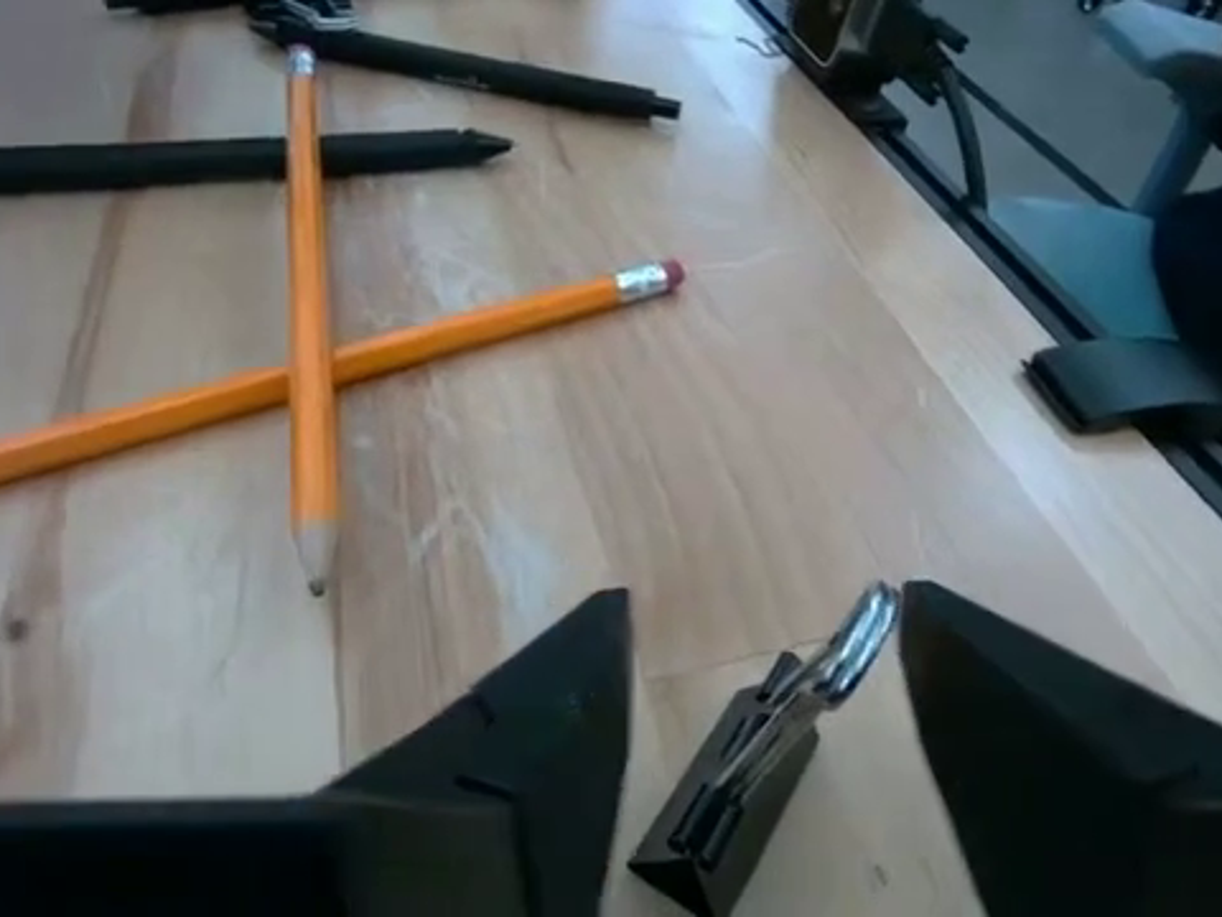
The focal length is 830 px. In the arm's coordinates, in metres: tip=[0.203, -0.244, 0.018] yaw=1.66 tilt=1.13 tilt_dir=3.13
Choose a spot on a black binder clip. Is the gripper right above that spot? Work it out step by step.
Black binder clip: pixel (759, 762)
Where the gripper would land: (709, 714)
Offset right in the image: about 0.005 m
Offset up in the image: about -0.011 m
Image right, in the arm's axes = (cos(yaw), sin(yaw)) = (cos(1.66), sin(1.66)) = (-0.089, 0.996)
Image up, in the arm's axes = (-sin(yaw), cos(yaw)) = (-0.996, -0.089)
Move = offset right * image right + offset up * image up = 0.005 * (-0.089, 0.996) + (-0.011) * (-0.996, -0.089) = (0.011, 0.006) m
New position = tip + move = (0.203, -0.244) + (0.011, 0.006) = (0.214, -0.238) m
Length of the move = sqrt(0.011^2 + 0.006^2) = 0.013 m
Lined up (within 0.02 m)? 0.013 < 0.02, so yes
